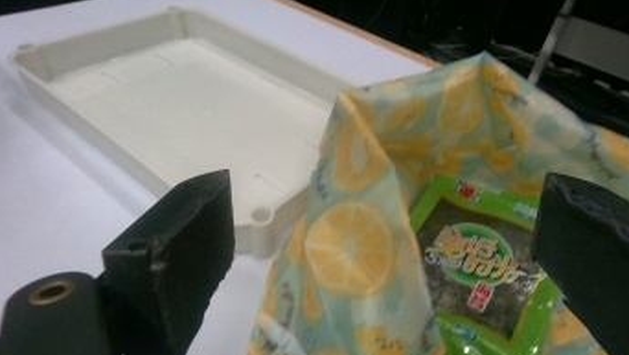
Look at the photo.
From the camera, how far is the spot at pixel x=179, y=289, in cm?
7.1 centimetres.
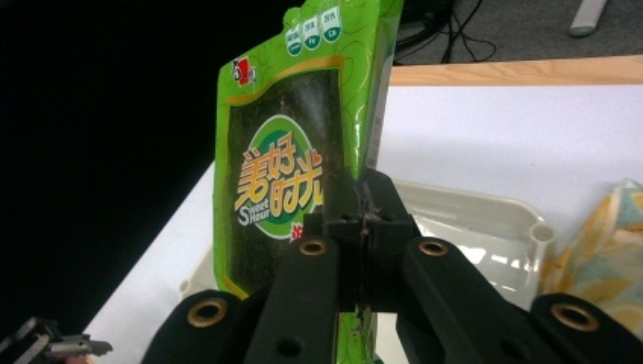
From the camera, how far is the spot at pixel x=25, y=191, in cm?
47.0 centimetres.
